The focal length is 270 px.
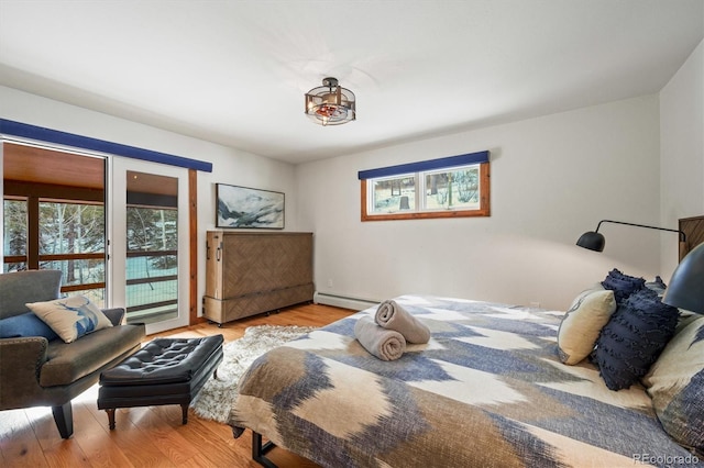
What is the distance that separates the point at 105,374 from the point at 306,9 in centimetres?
237

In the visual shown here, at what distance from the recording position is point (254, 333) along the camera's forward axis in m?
3.20

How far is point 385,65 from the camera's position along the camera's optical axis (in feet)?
6.73

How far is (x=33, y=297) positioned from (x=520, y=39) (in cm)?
385

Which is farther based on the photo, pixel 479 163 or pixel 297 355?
pixel 479 163

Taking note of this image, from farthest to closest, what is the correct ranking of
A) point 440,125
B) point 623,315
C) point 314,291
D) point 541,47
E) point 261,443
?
point 314,291
point 440,125
point 541,47
point 261,443
point 623,315

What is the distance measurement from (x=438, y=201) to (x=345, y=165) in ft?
5.22

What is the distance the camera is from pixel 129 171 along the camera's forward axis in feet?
10.3

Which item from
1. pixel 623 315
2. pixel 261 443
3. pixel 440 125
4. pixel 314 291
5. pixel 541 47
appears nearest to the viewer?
pixel 623 315

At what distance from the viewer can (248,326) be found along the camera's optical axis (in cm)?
350

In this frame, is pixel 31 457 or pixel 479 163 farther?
pixel 479 163

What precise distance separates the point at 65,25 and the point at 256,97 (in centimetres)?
123

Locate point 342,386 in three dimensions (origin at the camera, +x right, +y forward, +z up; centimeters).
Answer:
(-4, 113, -63)

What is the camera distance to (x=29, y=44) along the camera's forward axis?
71.6 inches

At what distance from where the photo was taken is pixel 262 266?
13.0ft

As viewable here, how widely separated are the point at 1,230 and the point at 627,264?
5.71 metres

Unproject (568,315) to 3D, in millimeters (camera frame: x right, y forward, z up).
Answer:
(1125, 1431, -426)

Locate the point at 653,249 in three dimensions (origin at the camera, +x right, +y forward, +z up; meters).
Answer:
(2.79, 2.54, -0.15)

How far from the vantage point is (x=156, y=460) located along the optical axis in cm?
144

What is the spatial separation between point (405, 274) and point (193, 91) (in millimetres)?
3176

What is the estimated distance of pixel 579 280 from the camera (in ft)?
9.28

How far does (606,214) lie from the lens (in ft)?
8.87

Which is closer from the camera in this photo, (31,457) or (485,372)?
(485,372)
